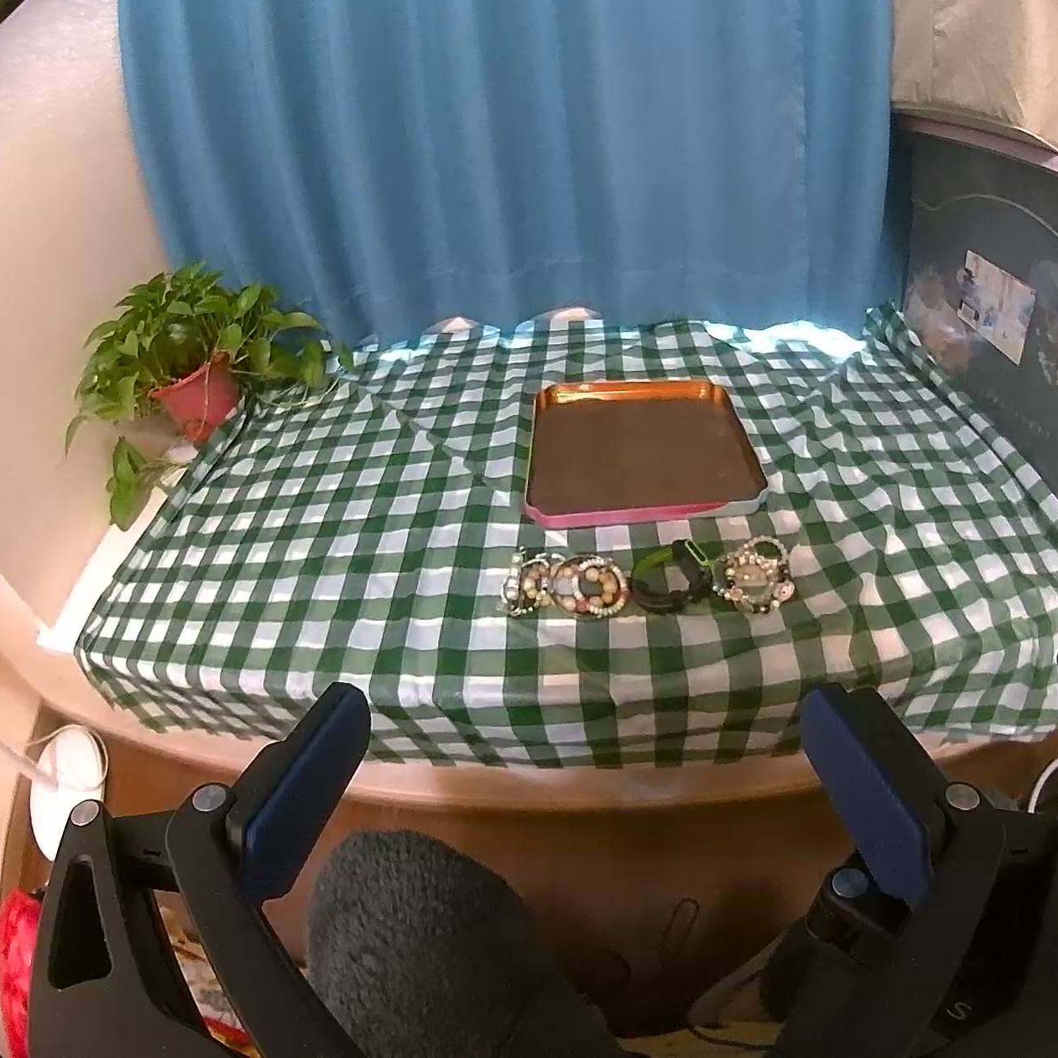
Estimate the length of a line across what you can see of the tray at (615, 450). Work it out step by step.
Real size ≈ 26.1 cm
Edge pixels: (529, 458), (750, 444)
Size in the image = √((750 - 529)² + (458 - 444)²) = 221 px
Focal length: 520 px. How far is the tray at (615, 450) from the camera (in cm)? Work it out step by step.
Depth = focal length · real size / size in the image = 520 · 26.1 / 221 = 61.4 cm
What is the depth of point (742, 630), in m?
0.409
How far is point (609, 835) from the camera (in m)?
0.741
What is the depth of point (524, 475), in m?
0.561
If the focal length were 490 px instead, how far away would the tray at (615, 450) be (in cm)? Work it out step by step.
Depth = focal length · real size / size in the image = 490 · 26.1 / 221 = 57.9 cm
